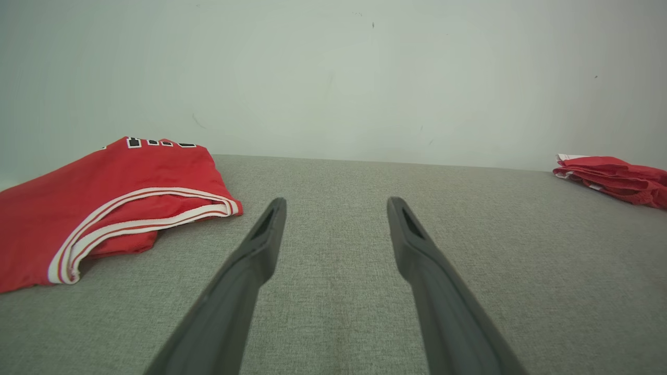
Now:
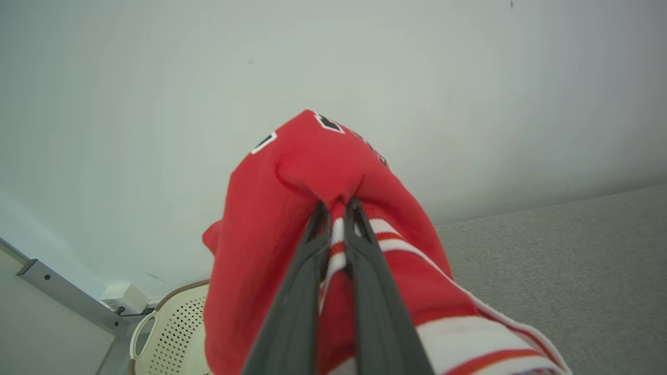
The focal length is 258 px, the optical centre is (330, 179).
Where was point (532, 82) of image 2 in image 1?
[392, 66]
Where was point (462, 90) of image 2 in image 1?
[348, 58]
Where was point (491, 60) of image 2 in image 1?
[367, 44]
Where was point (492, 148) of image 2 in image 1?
[365, 106]
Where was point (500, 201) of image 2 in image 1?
[369, 150]
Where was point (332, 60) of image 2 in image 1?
[269, 14]
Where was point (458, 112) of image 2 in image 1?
[345, 73]
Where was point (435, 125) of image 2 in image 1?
[329, 78]
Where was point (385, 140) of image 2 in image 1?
[296, 80]
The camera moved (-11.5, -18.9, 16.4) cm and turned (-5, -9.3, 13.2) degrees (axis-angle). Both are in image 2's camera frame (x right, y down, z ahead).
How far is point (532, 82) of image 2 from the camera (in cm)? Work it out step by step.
In image 1: (392, 66)
Lens distortion: too large to triangulate
Estimated depth: about 32.6 cm
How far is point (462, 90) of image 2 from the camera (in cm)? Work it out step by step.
In image 1: (348, 58)
Lens distortion: small
Without the rotation = (348, 58) rotated by (5, 9.3, -13.2) degrees = (359, 21)
Parallax in x = 359 - 462 = -103 px
Pixels from centre = 359 - 330 = 29 px
Depth = (focal length * move right - pixels from centre * move ahead) / parallax = (258 * (-11.5) - 29 * 16.4) / (-103) = (-2967 - 475.6) / (-103) = -3442.6 / (-103) = 33.4 cm
